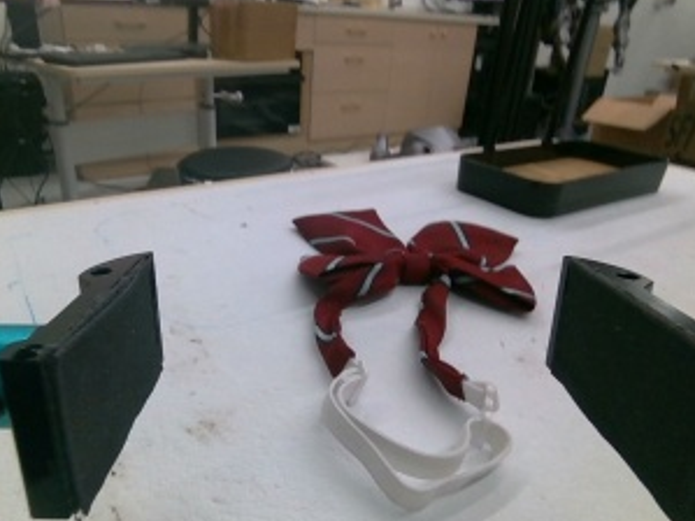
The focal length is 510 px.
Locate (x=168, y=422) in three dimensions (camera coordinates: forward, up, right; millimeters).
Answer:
(181, -60, -66)

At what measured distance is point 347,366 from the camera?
0.203 metres

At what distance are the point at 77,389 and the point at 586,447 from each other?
182mm

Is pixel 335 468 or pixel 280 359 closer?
pixel 335 468

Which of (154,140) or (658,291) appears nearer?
(658,291)

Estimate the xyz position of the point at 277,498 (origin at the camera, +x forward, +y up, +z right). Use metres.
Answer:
(0.157, -0.075, -0.022)

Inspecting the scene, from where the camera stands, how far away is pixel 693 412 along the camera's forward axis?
71 millimetres

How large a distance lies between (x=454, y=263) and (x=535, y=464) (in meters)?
0.124

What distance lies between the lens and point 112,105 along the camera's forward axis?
218.4cm

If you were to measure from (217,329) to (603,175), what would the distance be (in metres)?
0.353

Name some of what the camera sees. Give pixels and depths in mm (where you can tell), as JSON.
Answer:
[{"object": "wooden floor", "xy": [563, 168]}, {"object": "striped red bow tie", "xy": [410, 259]}, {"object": "white elastic strap", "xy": [419, 466], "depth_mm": 169}]

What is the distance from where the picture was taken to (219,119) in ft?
8.663

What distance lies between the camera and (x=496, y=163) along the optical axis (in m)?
0.501

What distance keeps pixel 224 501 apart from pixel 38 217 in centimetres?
28.1

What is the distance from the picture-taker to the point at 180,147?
201.3 cm

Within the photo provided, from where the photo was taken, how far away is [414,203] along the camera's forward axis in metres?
0.425

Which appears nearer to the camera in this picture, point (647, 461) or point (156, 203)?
point (647, 461)

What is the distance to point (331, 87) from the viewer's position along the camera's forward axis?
2926 millimetres
